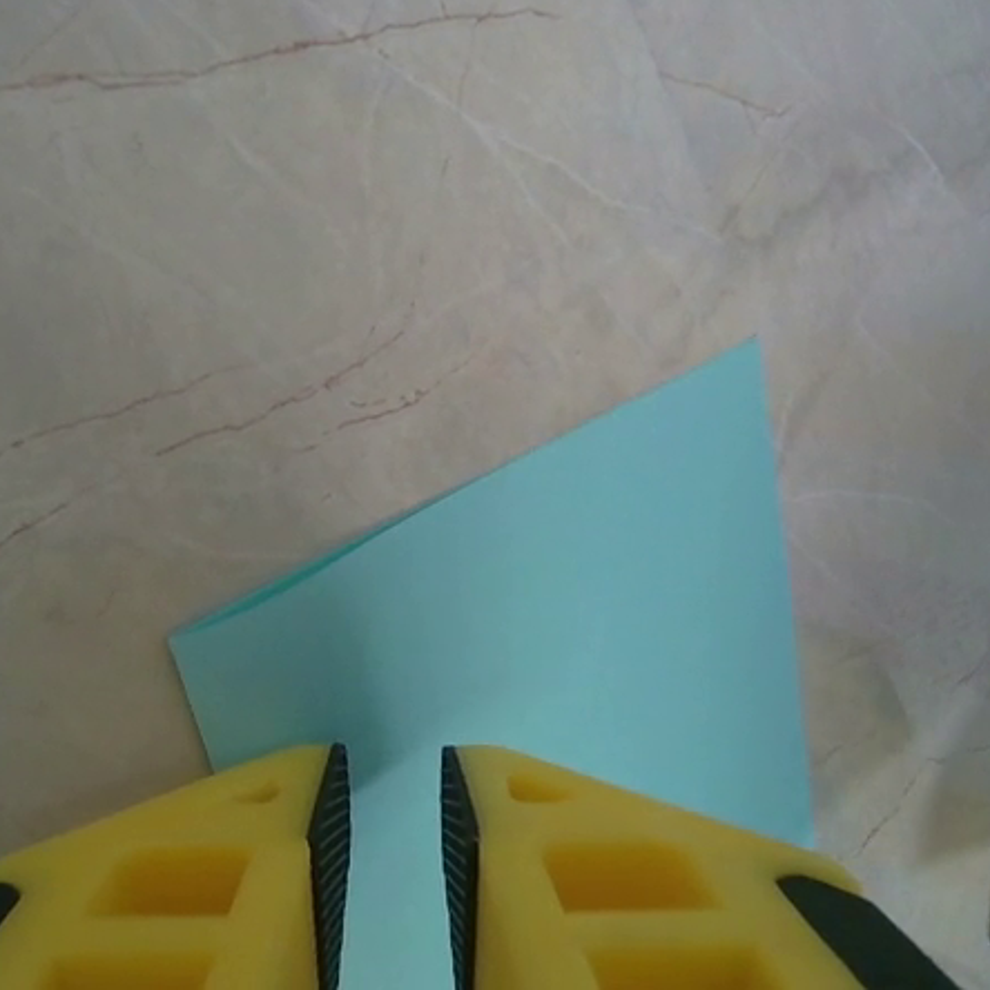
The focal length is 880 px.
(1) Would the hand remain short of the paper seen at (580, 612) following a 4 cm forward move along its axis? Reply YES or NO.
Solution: NO.
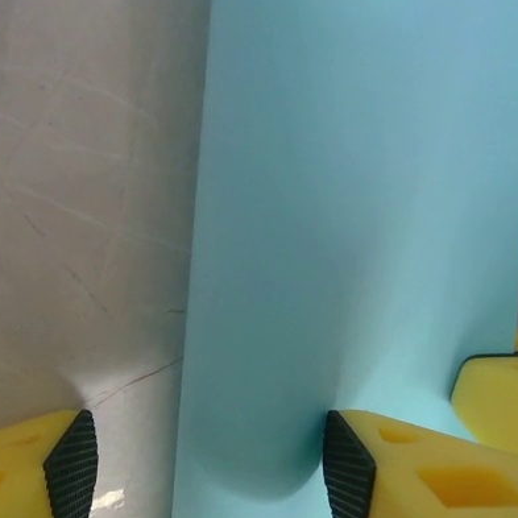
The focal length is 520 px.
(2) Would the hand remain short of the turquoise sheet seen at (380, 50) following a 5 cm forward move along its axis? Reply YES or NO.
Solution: NO.
